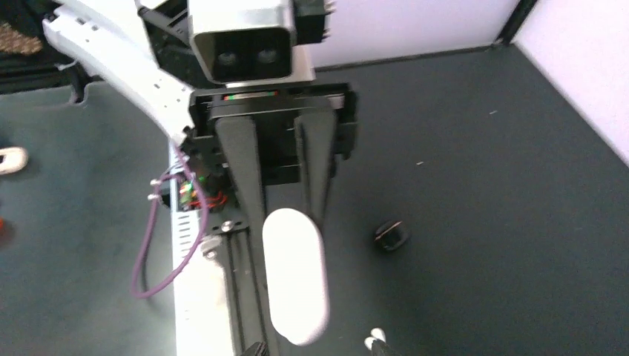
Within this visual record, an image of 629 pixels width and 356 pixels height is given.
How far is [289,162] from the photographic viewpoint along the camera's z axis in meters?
0.214

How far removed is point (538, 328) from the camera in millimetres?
448

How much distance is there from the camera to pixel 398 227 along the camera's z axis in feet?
1.637

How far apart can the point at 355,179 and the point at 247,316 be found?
281 mm

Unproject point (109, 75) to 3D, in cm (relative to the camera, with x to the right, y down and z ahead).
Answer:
(-24.4, -12.6, 38.6)

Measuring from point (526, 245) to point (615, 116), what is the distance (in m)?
0.377

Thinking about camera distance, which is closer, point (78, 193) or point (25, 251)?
point (25, 251)

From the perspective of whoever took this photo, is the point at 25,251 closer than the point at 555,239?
Yes

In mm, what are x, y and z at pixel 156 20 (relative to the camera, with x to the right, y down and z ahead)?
(-129, -133, 267)

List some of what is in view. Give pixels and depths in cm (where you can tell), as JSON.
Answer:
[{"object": "case", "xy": [295, 274], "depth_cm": 15.9}, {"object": "tiny white earbud", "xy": [371, 340]}]

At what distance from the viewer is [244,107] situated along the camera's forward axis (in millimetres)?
180

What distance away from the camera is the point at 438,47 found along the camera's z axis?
0.836 metres

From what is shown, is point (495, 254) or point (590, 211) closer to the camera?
point (495, 254)

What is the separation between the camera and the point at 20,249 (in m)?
0.466

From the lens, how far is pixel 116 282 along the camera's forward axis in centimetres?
44.9

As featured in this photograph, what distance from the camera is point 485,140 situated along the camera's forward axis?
2.055ft

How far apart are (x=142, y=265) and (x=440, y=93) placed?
64.8cm

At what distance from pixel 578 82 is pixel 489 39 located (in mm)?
254
